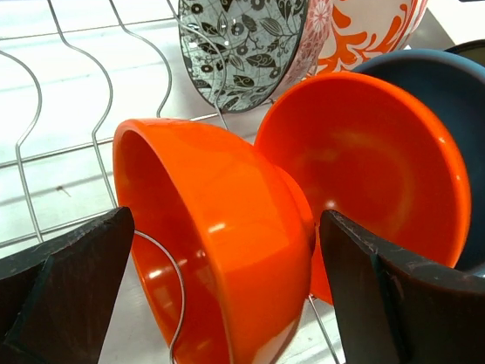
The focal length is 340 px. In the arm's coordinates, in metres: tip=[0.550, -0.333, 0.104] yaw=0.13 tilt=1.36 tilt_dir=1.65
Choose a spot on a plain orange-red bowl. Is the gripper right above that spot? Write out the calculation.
Plain orange-red bowl: at (368, 154)
Spot straight below the gripper: (224, 217)
Error right in the image ≈ 0.063 m
Error up in the image ≈ 0.029 m
Image right, in the arm's axes = (cos(yaw), sin(yaw)) = (cos(0.13), sin(0.13)) = (0.992, 0.130)
Image up, in the arm's axes = (-sin(yaw), cos(yaw)) = (-0.130, 0.992)
Move = error right · image right + error up · image up = 0.063 · (0.992, 0.130) + 0.029 · (-0.130, 0.992) = (0.059, 0.037) m
Target = tip + move = (0.550, -0.333) + (0.059, 0.037) = (0.609, -0.296) m
Length of the move = √(0.059² + 0.037²) = 0.070 m
Lined up (within 0.02 m)? 0.070 ≥ 0.02, so no
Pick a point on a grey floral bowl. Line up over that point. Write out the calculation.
Grey floral bowl: at (248, 9)
Spot straight below the gripper: (224, 217)
Error right in the image ≈ 0.016 m
Error up in the image ≈ 0.160 m
Image right, in the arm's axes = (cos(yaw), sin(yaw)) = (cos(0.13), sin(0.13)) = (0.992, 0.130)
Image up, in the arm's axes = (-sin(yaw), cos(yaw)) = (-0.130, 0.992)
Move = error right · image right + error up · image up = 0.016 · (0.992, 0.130) + 0.160 · (-0.130, 0.992) = (-0.005, 0.161) m
Target = tip + move = (0.550, -0.333) + (-0.005, 0.161) = (0.545, -0.172) m
Length of the move = √((-0.005)² + 0.161²) = 0.161 m
Lined up before the move (within 0.02 m)? 0.161 ≥ 0.02, so no
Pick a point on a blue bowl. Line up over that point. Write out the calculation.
Blue bowl: at (474, 103)
Spot straight below the gripper: (224, 217)
Error right in the image ≈ 0.096 m
Error up in the image ≈ 0.041 m
Image right, in the arm's axes = (cos(yaw), sin(yaw)) = (cos(0.13), sin(0.13)) = (0.992, 0.130)
Image up, in the arm's axes = (-sin(yaw), cos(yaw)) = (-0.130, 0.992)
Move = error right · image right + error up · image up = 0.096 · (0.992, 0.130) + 0.041 · (-0.130, 0.992) = (0.090, 0.053) m
Target = tip + move = (0.550, -0.333) + (0.090, 0.053) = (0.640, -0.280) m
Length of the move = √(0.090² + 0.053²) = 0.104 m
Lined up before the move (within 0.02 m)? 0.104 ≥ 0.02, so no
